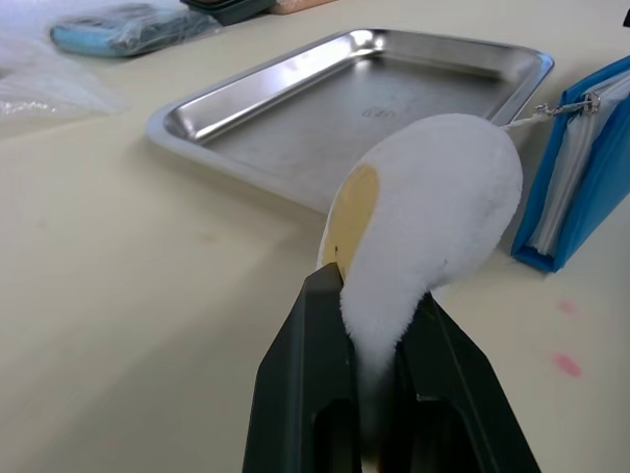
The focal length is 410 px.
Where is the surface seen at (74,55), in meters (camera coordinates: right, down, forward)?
(-0.295, -0.222, 0.496)

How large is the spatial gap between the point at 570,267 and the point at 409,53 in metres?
0.31

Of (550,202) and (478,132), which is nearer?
(478,132)

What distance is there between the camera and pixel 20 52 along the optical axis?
0.43 metres

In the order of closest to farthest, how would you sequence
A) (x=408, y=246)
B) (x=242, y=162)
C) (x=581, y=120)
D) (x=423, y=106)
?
(x=408, y=246) < (x=581, y=120) < (x=242, y=162) < (x=423, y=106)

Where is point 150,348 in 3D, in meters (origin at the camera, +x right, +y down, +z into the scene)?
(-0.066, 0.045, 0.164)

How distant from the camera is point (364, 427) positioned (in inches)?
2.53

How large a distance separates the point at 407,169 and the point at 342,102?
0.29 m

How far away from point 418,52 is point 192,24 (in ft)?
0.95

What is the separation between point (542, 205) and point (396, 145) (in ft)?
0.41

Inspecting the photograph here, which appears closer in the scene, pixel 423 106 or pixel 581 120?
pixel 581 120

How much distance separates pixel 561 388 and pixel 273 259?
0.13 meters

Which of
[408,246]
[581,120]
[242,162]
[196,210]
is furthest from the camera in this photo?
[242,162]

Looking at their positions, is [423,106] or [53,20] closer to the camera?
[423,106]

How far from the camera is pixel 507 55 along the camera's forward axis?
1.212 feet

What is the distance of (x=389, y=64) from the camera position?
1.366ft

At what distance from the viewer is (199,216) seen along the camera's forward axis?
0.729ft

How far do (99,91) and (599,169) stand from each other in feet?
1.31

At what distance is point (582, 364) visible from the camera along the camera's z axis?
15.2cm

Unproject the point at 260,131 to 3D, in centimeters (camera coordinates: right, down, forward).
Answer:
(-4.1, -8.0, 31.3)

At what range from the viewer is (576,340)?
0.525 ft

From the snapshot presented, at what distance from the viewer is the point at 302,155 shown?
28.1cm

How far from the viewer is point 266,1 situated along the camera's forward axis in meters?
0.58
